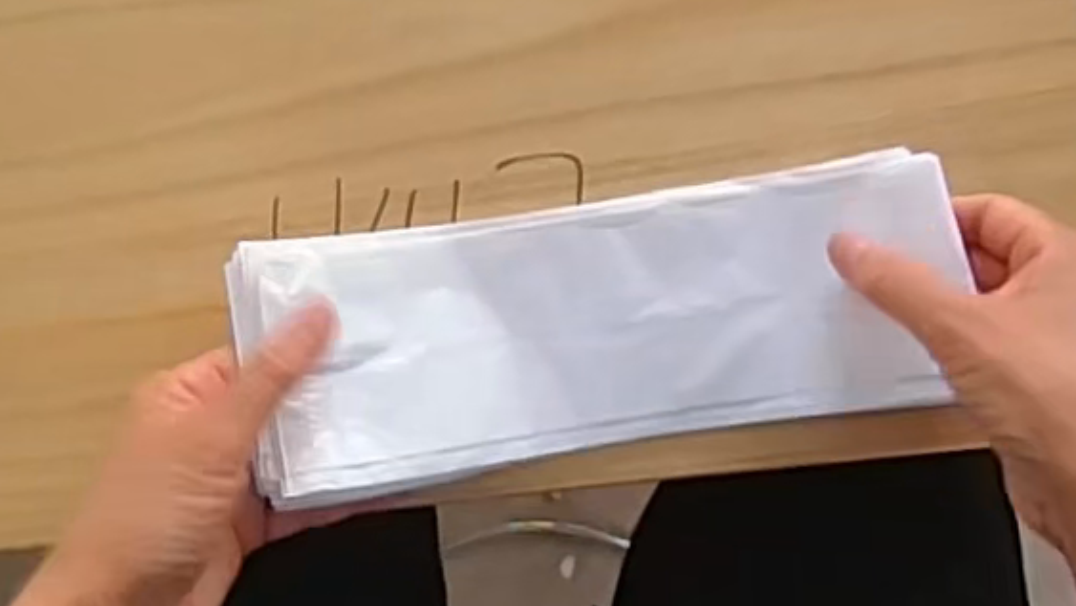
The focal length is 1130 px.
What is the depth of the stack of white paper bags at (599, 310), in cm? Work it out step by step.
Edge pixels: (245, 352), (967, 255)
True size ≈ 25.4 cm
Size in the image = √((967 − 245)² + (352 − 255)²) = 728 px
Distance from the camera = focal length × true size ÷ size in the image = 1130 × 25.4 ÷ 728 = 39.4 cm
